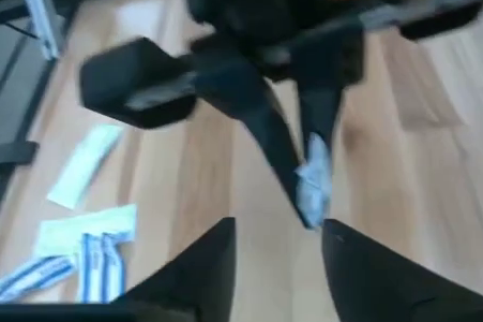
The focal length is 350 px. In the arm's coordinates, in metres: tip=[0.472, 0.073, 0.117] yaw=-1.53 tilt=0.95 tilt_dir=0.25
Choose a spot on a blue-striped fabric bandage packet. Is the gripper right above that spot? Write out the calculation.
Blue-striped fabric bandage packet: pixel (47, 271)
Spot straight below the gripper: (319, 305)
Error right in the image: about -0.205 m
Error up in the image: about 0.034 m
Image right, in the arm's axes = (cos(yaw), sin(yaw)) = (cos(-1.53), sin(-1.53)) = (0.041, -0.999)
Image up, in the arm's axes = (-sin(yaw), cos(yaw)) = (0.999, 0.041)
Move = error right * image right + error up * image up = -0.205 * (0.041, -0.999) + 0.034 * (0.999, 0.041) = (0.026, 0.206) m
New position = tip + move = (0.472, 0.073) + (0.026, 0.206) = (0.498, 0.279) m
Length of the move = sqrt(0.026^2 + 0.206^2) = 0.208 m
Lined up (within 0.02 m)? 0.208 >= 0.02, so no
